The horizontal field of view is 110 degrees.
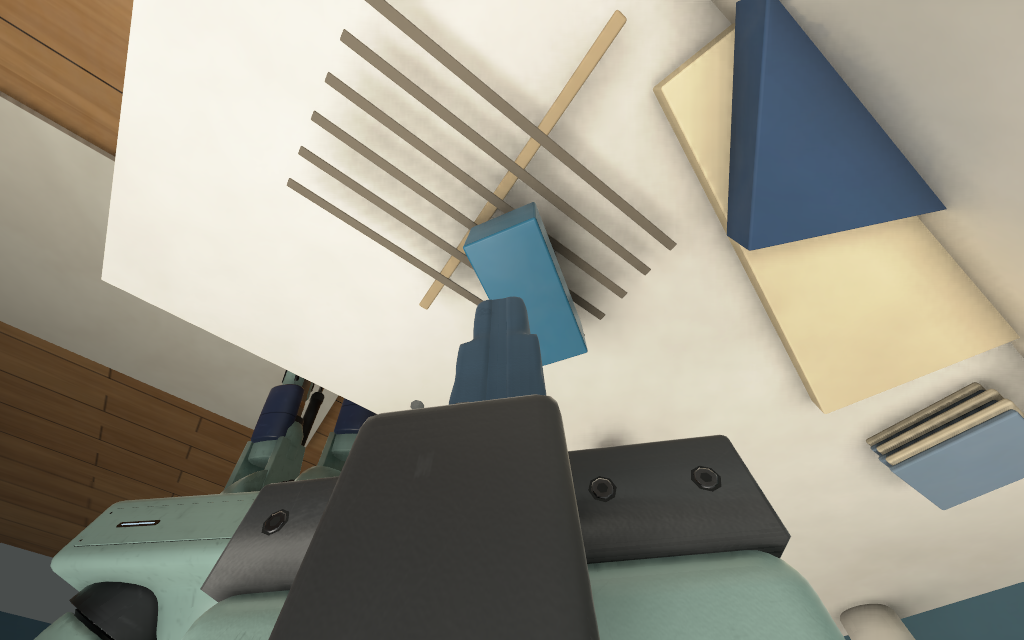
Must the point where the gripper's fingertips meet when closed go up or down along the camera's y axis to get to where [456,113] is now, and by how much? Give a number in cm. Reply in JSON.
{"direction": "up", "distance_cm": 17.7}

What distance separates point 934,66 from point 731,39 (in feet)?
0.39

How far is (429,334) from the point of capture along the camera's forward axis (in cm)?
42.5

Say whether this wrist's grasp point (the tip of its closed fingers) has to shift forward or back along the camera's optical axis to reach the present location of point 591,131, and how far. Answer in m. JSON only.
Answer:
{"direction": "forward", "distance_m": 0.151}

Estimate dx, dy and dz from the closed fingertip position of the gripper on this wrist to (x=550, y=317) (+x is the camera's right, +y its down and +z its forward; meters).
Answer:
(0.035, -0.005, 0.146)

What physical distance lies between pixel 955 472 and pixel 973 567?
411mm

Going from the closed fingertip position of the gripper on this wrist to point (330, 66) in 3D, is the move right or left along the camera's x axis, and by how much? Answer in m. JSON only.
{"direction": "left", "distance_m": 0.143}

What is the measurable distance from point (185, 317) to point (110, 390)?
70.31 inches

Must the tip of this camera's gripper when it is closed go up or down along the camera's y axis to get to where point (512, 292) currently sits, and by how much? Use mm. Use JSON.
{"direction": "up", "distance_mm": 25}

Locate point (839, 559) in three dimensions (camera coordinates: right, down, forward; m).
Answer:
(0.575, 0.420, 0.638)

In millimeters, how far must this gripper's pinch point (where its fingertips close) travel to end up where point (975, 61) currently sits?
236

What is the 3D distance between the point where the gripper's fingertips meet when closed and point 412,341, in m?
0.30

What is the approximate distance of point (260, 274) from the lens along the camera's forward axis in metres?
0.39

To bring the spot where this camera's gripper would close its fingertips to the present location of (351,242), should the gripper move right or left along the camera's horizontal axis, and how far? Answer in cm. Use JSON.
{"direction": "left", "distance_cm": 16.0}

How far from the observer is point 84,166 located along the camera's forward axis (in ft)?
3.46

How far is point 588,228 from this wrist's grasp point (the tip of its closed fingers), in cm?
18.9

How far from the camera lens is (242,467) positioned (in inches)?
27.63

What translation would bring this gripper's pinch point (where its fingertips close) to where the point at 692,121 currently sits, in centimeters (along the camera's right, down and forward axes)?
(14.3, -15.6, 12.3)

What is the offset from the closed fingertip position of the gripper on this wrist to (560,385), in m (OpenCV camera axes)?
(0.064, 0.080, 0.299)

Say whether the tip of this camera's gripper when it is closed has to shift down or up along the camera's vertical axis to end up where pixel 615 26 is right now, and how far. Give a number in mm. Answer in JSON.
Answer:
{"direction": "up", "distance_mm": 200}
